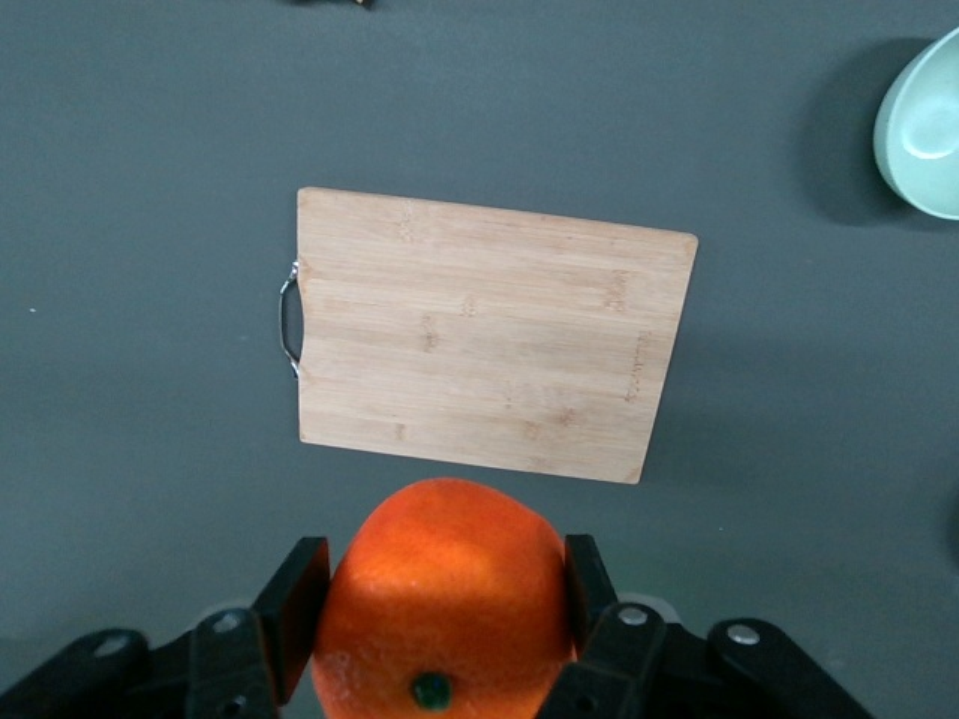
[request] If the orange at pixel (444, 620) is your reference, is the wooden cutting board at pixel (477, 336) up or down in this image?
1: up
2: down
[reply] 1
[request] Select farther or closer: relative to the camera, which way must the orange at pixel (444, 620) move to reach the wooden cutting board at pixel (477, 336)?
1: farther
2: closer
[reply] 1
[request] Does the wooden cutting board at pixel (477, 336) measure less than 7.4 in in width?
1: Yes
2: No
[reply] 2
